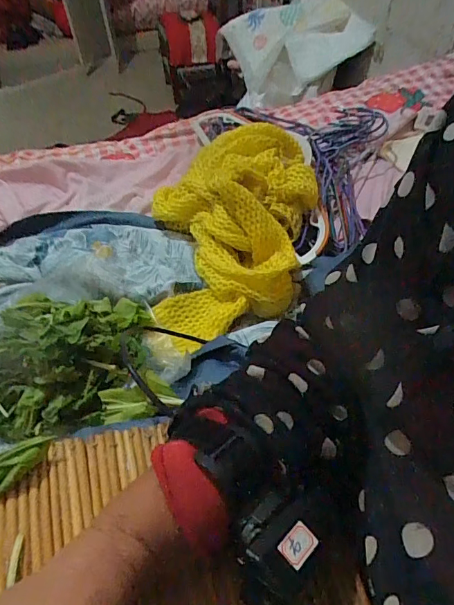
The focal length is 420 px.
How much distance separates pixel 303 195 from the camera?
579 mm

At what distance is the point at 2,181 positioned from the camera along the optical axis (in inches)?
29.12

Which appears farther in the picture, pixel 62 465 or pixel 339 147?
pixel 339 147

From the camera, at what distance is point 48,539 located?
256 millimetres

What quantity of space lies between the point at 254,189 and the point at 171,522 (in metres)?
0.44

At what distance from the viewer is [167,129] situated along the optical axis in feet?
2.76

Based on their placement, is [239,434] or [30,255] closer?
[239,434]

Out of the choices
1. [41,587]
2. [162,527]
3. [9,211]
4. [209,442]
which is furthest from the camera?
[9,211]

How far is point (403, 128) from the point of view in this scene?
74.6 cm

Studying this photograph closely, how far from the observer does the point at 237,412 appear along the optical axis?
0.837 ft

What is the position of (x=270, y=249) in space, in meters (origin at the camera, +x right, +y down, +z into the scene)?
(0.056, -0.068, 0.549)

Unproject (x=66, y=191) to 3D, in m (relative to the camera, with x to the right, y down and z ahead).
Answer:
(-0.274, -0.189, 0.724)

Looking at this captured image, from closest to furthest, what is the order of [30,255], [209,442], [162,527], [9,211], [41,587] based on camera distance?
[41,587], [162,527], [209,442], [30,255], [9,211]

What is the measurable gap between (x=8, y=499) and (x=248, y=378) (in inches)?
6.60

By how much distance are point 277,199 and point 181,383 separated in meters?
0.29

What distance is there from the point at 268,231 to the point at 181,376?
22.6 centimetres

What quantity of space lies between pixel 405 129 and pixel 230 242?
1.427 ft

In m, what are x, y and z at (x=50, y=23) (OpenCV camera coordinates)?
(-0.922, -1.462, 2.224)

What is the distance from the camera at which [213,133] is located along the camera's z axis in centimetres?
81.8

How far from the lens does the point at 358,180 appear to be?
26.80 inches

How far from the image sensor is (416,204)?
0.21 metres

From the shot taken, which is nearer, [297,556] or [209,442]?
[297,556]

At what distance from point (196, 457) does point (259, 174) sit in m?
0.43
